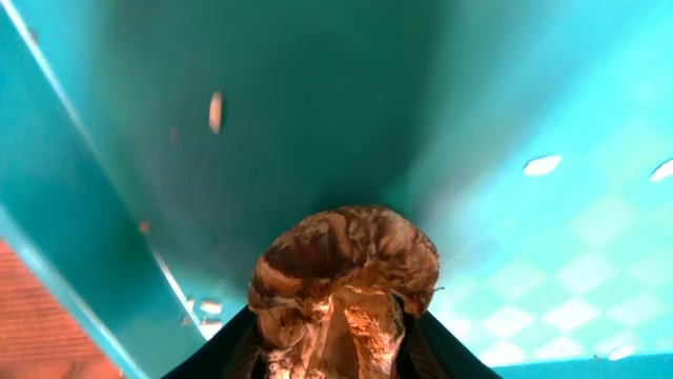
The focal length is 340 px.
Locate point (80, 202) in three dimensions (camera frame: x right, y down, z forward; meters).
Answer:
(-0.056, 0.003, 0.073)

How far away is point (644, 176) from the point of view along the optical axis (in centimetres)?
7.2

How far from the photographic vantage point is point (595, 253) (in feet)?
0.274

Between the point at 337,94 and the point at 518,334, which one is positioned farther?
the point at 518,334

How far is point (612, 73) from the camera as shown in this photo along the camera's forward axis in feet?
0.199

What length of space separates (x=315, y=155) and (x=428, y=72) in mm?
27

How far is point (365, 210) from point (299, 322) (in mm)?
28

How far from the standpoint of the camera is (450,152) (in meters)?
0.070

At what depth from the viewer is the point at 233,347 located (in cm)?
6.4

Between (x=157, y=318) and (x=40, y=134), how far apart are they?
0.054m

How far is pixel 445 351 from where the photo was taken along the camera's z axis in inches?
2.50

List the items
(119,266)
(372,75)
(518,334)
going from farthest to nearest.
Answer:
(518,334)
(119,266)
(372,75)

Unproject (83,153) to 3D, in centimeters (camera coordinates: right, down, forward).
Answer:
(-5.4, -0.8, 7.2)

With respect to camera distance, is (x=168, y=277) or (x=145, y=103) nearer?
(x=145, y=103)

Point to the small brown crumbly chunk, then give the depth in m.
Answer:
(342,262), 0.070 m

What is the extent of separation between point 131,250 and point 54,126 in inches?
1.29

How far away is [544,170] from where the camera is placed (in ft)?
0.235

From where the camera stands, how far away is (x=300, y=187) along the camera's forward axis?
0.250 ft
